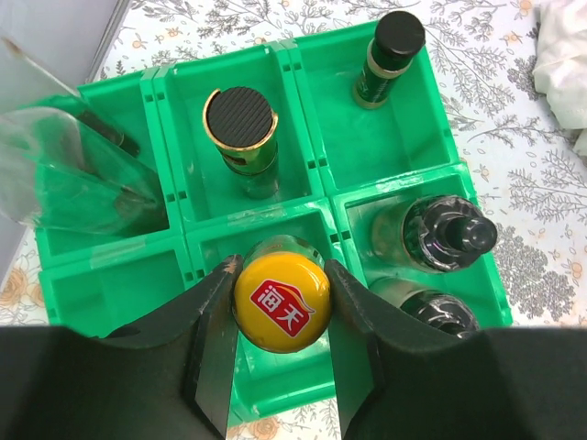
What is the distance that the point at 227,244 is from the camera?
36.4 centimetres

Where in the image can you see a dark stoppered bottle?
[440,235]

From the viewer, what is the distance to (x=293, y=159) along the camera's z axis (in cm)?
34.5

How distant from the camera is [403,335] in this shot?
7.1 centimetres

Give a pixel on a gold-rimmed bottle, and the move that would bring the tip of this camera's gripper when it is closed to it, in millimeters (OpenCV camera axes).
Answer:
[240,123], offset (-25, -76, 57)

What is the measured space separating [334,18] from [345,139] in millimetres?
142

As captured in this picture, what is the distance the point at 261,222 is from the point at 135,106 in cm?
20.0

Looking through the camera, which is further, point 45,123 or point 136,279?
point 136,279

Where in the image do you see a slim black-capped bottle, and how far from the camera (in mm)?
(390, 56), 292 mm

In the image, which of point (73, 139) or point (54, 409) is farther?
point (73, 139)

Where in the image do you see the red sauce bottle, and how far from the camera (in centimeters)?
(281, 291), 11.2 centimeters

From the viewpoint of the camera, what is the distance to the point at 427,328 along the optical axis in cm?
7.8

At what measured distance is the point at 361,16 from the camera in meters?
0.40

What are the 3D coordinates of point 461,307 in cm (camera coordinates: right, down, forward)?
(12.5, 6.0, 25.5)

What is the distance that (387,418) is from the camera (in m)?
0.06

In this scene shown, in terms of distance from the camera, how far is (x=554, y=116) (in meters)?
0.39

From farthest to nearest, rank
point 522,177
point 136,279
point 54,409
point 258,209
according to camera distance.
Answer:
point 522,177, point 136,279, point 258,209, point 54,409

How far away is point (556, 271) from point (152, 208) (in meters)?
0.41

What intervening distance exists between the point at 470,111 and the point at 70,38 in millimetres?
442

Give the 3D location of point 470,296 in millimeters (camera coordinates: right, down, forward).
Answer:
(169, 67, 328)

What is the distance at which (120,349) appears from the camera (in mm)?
43
